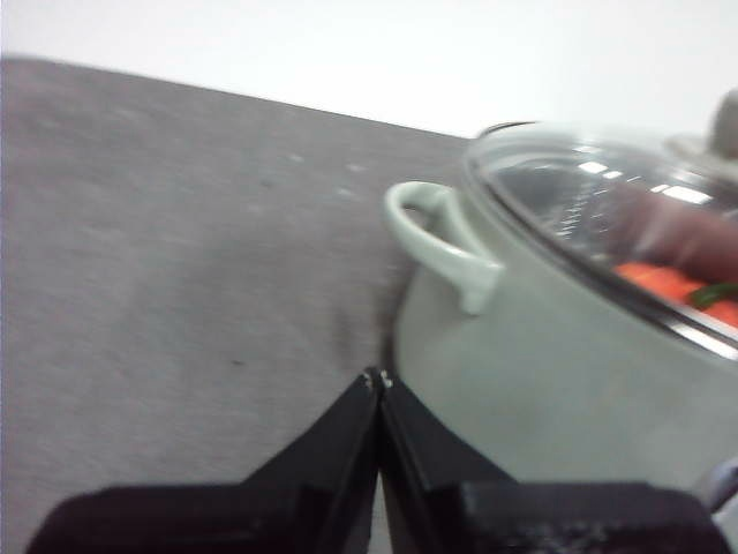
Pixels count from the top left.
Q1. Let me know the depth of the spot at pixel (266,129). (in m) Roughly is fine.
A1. ~0.62 meters

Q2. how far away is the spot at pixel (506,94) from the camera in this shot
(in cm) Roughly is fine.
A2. ~77 centimeters

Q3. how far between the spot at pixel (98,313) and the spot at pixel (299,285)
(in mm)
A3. ~127 millimeters

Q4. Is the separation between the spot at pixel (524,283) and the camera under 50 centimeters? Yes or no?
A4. Yes

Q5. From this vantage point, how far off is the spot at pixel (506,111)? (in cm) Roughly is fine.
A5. ~79 centimeters

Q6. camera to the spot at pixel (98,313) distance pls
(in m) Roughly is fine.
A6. ~0.30 meters

